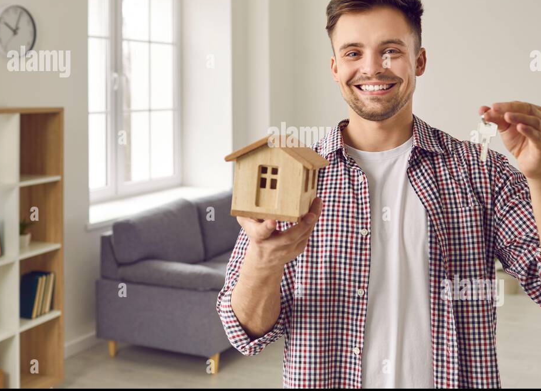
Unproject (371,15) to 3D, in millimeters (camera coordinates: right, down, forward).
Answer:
(194, -347, 1287)

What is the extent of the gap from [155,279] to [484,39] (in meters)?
3.37

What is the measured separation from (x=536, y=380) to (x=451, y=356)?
2716mm

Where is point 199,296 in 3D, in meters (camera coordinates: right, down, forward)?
(-0.39, 0.56, 3.81)

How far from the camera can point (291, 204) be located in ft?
3.49

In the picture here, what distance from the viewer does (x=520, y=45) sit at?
5.36 metres

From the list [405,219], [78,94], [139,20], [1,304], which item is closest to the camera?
[405,219]

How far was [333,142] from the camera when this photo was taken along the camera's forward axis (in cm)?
138

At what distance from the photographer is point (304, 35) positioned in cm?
612

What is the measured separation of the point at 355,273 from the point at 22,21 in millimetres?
3056

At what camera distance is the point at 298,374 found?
1313mm

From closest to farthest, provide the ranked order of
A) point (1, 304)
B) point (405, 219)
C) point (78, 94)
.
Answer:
point (405, 219), point (1, 304), point (78, 94)

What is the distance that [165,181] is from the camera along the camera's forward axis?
18.3 feet

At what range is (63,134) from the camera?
3.53m

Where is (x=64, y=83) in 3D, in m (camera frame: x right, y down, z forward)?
(-1.22, -0.67, 4.04)

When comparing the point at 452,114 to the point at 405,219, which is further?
the point at 452,114

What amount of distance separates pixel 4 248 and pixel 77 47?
139cm

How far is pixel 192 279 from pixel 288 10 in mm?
3125

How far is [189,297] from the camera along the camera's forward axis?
12.6 ft

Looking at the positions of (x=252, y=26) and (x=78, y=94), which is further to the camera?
(x=252, y=26)

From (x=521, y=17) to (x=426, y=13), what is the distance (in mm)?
775

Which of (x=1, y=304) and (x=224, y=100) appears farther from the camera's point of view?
(x=224, y=100)

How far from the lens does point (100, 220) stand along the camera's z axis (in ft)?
14.4
